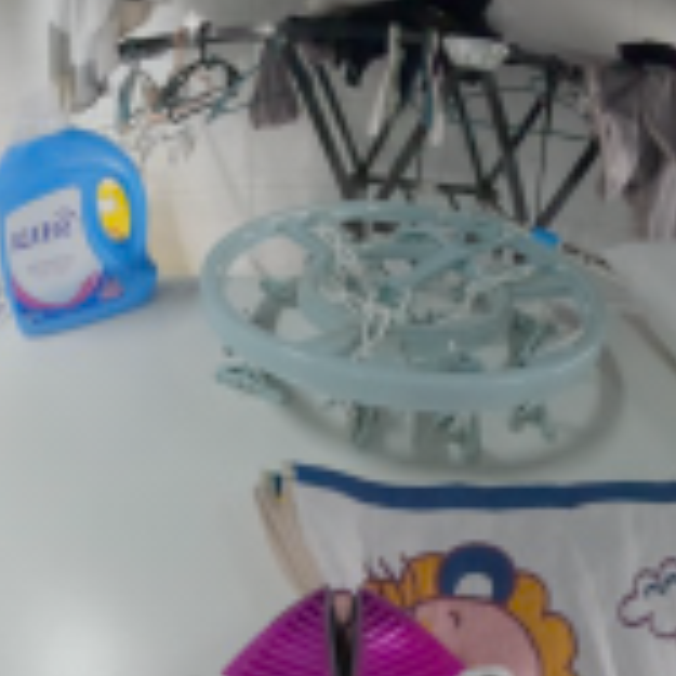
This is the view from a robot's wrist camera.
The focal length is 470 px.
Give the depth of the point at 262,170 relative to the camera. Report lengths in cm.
151.0 cm
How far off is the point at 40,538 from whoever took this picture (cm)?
21.6 cm
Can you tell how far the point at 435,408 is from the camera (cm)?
24.7 cm
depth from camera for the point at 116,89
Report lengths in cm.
75.3 cm
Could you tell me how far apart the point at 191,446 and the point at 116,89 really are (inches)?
31.8 in
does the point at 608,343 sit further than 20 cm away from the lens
Yes
